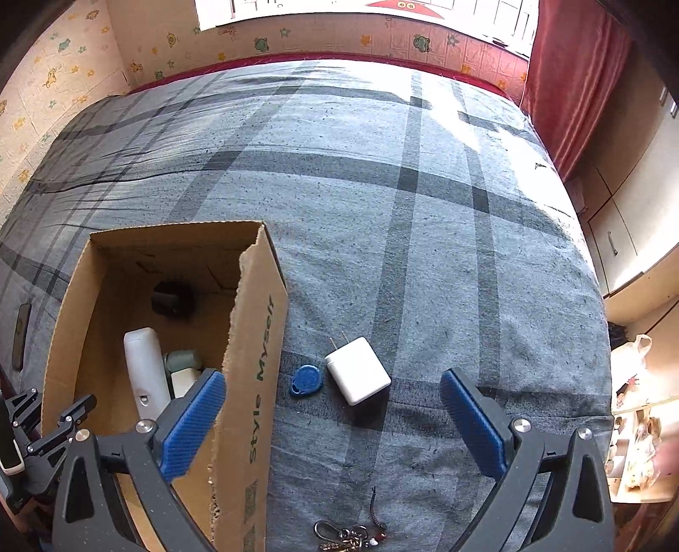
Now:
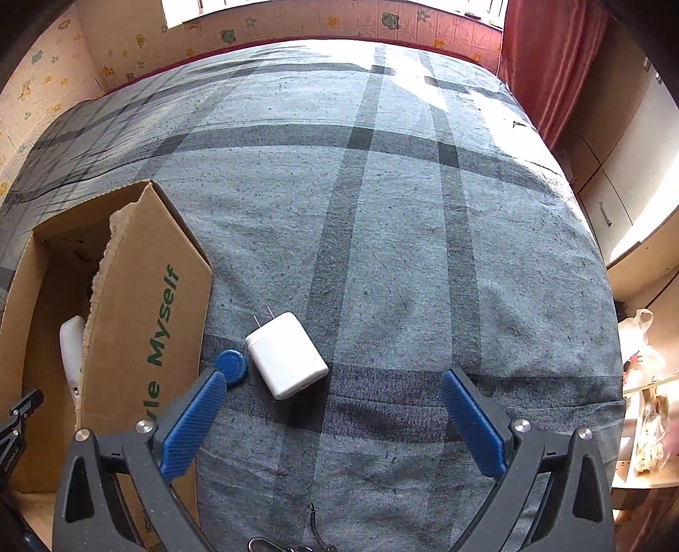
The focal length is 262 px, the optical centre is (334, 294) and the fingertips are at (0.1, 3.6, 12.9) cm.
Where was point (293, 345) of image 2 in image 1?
[366, 363]
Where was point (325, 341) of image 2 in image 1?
[386, 359]
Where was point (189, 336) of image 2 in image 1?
[275, 354]
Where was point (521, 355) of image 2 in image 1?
[529, 375]
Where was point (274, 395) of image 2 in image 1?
[349, 402]
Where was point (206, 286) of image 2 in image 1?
[285, 310]
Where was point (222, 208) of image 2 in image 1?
[289, 236]
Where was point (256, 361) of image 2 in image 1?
[335, 376]
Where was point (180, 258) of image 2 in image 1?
[275, 288]
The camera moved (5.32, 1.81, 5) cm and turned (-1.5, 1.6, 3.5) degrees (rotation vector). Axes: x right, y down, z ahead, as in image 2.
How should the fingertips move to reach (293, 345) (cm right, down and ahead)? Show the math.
Same point in image 1: (366, 363)
Lens distortion: small
Without the rotation = (366, 363) rotated by (1.5, -1.6, -3.5) degrees = (362, 354)
Parallax in x = 362 - 293 = 69 px
Pixels from centre = 362 - 334 = 28 px
Depth = (focal length × move right - pixels from centre × move ahead) / parallax = (262 × 5.32 - 28 × 5) / 69 = (1393.84 - 140) / 69 = 1253.84 / 69 = 18.2 cm
Right of the camera = (x - centre x) × depth / focal length = (293 - 334) × 18.2 / 262 = -2.8 cm
Down from the camera = (y - centre y) × depth / focal length = (345 - 294) × 18.2 / 262 = 3.5 cm
Offset = (right, down, depth) - fingertips = (-2.8, 3.5, 18.2) - (0.1, 3.6, 12.9) = (-2.9, -0.1, 5.3) cm
Would closing now pinch that exact spot? no
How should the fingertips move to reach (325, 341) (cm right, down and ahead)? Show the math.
Same point in image 1: (386, 359)
Lens distortion: small
Without the rotation = (386, 359) rotated by (1.5, -1.6, -3.5) degrees = (382, 348)
Parallax in x = 382 - 325 = 57 px
Pixels from centre = 382 - 334 = 48 px
Depth = (focal length × move right - pixels from centre × move ahead) / parallax = (262 × 5.32 - 48 × 5) / 57 = (1393.84 - 240) / 57 = 1153.84 / 57 = 20.2 cm
Right of the camera = (x - centre x) × depth / focal length = (325 - 334) × 20.2 / 262 = -0.7 cm
Down from the camera = (y - centre y) × depth / focal length = (341 - 294) × 20.2 / 262 = 3.6 cm
Offset = (right, down, depth) - fingertips = (-0.7, 3.6, 20.2) - (0.1, 3.6, 12.9) = (-0.8, 0.0, 7.3) cm
Would closing now pinch that exact spot? no
